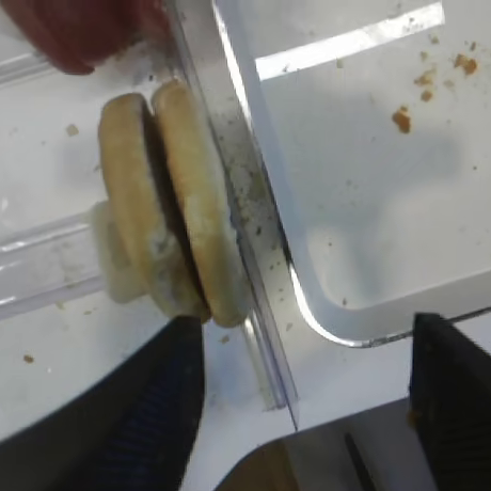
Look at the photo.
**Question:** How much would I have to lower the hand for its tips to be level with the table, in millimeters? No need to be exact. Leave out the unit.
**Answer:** 134

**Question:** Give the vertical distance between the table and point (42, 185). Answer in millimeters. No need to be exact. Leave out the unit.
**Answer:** 0

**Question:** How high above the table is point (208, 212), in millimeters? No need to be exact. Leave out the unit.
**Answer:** 97

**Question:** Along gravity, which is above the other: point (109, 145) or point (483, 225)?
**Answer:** point (109, 145)

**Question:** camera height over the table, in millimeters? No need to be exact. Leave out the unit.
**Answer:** 250

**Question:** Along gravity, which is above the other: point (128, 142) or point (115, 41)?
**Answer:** point (128, 142)

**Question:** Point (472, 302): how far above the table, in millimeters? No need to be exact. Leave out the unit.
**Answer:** 17

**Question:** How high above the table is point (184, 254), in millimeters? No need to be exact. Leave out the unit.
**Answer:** 84

